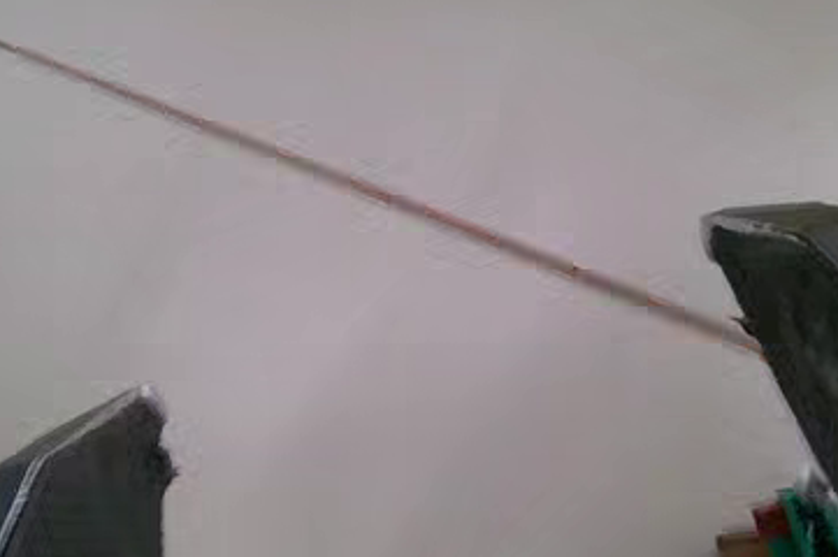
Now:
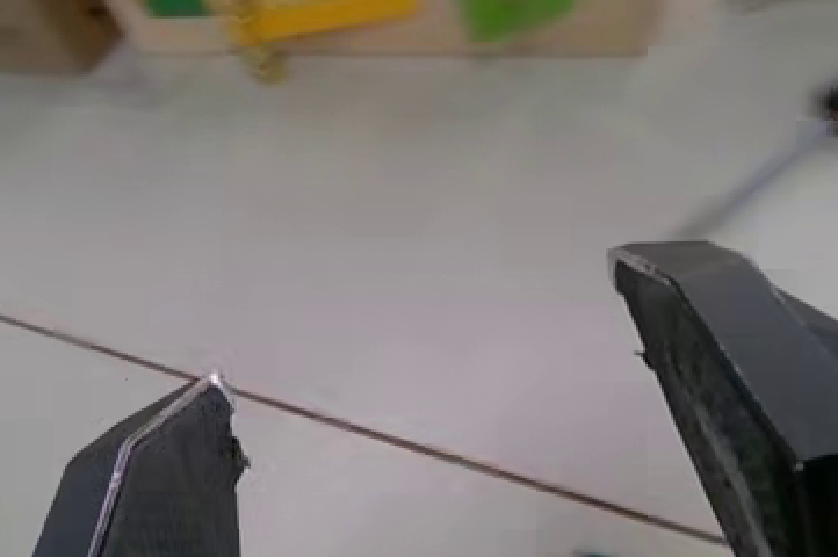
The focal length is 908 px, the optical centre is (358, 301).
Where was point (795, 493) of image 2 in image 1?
on the gripper
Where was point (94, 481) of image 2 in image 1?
on the gripper
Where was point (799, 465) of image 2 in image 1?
on the gripper
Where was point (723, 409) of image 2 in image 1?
on the gripper
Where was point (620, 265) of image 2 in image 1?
on the gripper
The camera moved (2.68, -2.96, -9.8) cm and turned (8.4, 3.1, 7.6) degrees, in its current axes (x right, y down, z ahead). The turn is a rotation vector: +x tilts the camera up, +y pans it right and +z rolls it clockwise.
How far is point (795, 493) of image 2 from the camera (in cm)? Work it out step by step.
Same point in image 1: it moves with the camera, so can't triangulate
Estimated depth ≈ 6.3 cm
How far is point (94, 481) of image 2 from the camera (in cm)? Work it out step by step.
Same point in image 1: it moves with the camera, so can't triangulate
Estimated depth ≈ 7.8 cm
